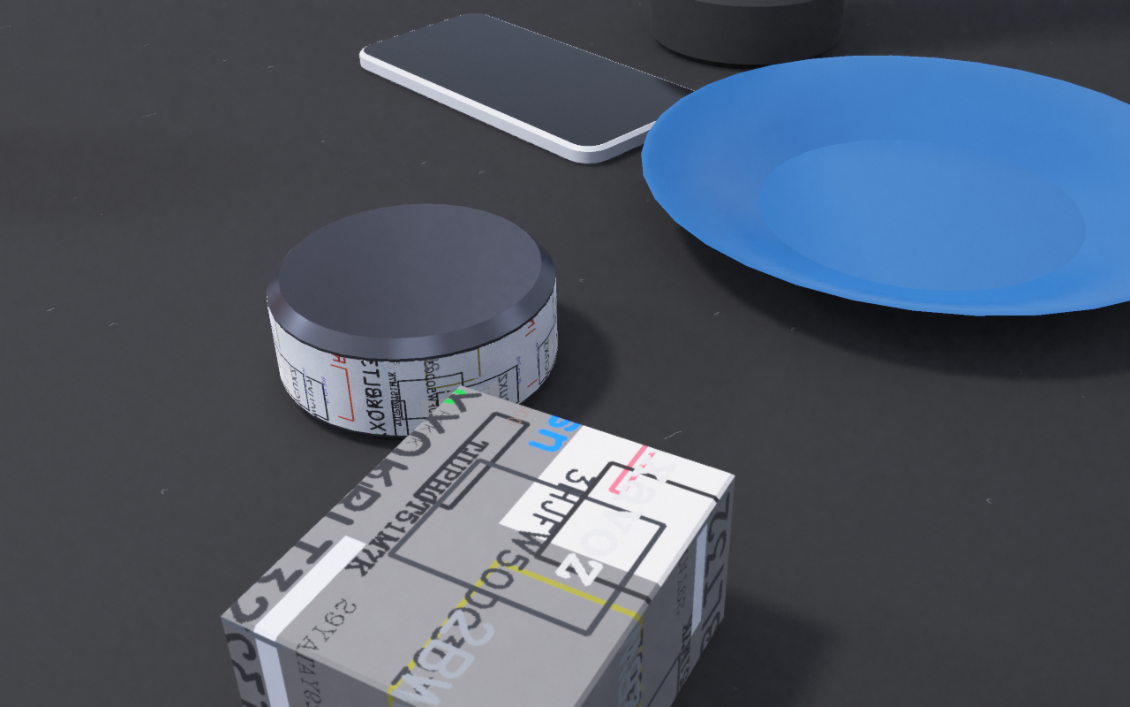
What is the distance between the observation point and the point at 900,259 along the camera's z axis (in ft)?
1.38

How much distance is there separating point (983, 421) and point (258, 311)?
231 mm

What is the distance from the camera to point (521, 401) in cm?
35.7

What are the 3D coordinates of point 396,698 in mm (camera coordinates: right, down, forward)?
(-30, 62, 220)

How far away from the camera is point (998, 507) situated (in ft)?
1.06

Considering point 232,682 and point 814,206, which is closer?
point 232,682

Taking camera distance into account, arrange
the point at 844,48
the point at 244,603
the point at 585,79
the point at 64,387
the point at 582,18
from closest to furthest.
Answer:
the point at 244,603 → the point at 64,387 → the point at 585,79 → the point at 844,48 → the point at 582,18

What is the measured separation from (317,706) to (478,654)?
0.04m

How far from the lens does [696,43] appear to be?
1.877 feet

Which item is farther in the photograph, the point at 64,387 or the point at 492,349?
the point at 64,387

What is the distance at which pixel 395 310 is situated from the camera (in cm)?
34.3

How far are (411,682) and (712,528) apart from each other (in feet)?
0.25

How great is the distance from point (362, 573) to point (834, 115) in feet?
1.10

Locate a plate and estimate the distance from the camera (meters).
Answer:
(907, 182), 0.469 meters

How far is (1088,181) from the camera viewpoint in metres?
0.46

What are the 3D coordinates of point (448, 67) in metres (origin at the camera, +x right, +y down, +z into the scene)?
(-0.053, -0.130, 0.560)

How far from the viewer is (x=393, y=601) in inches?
9.37

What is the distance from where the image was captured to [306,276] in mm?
359
